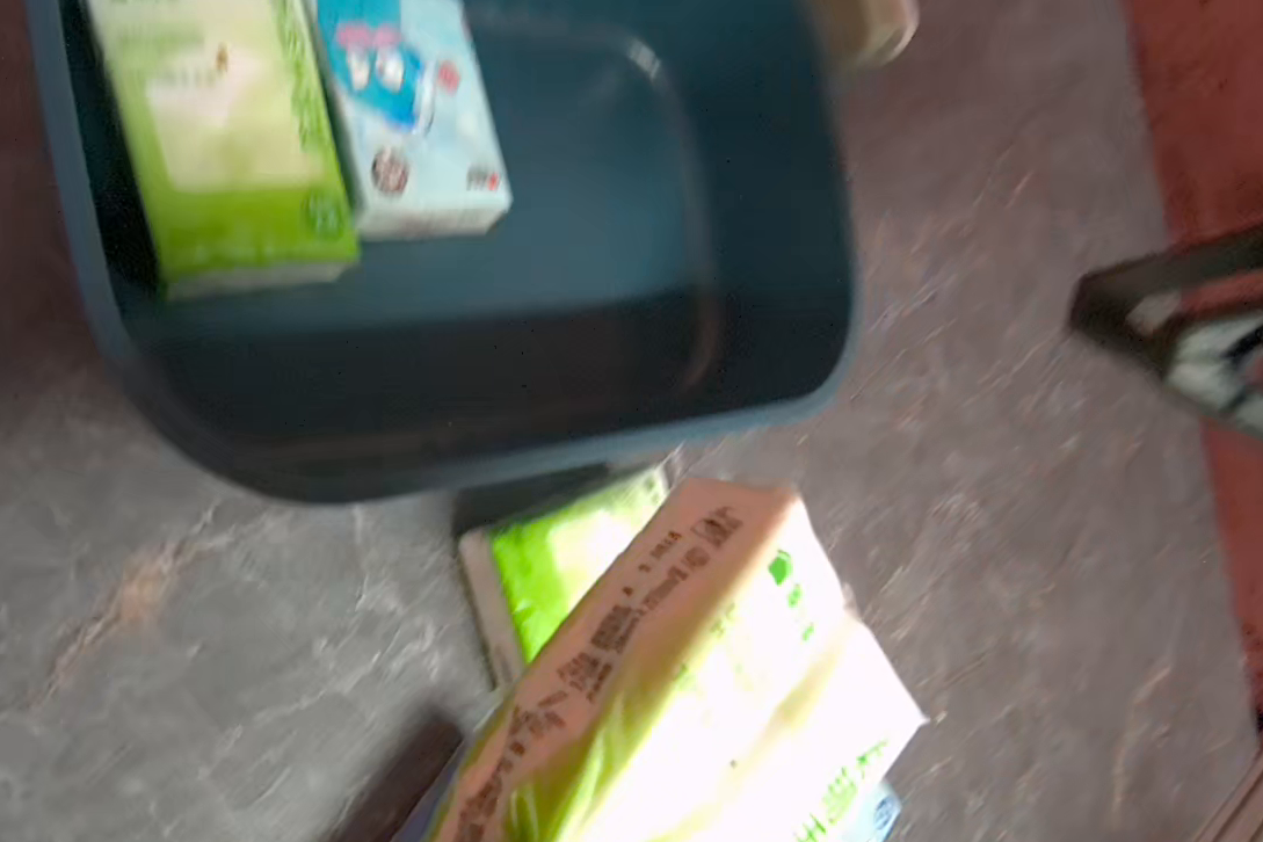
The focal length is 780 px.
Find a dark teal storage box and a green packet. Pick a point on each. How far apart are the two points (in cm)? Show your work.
Dark teal storage box: at (643, 319), depth ≈ 30.3 cm
Green packet: at (195, 24), depth ≈ 19.4 cm
Difference in the image plane ≈ 13.6 cm
Depth difference = 30.3 − 19.4 = 10.9 cm
Distance = √(difference in the image plane² + depth difference²) = √(13.6² + 10.9²) = 17.4 cm
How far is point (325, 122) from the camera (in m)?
0.21
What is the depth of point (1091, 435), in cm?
49.9
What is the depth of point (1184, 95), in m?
0.60
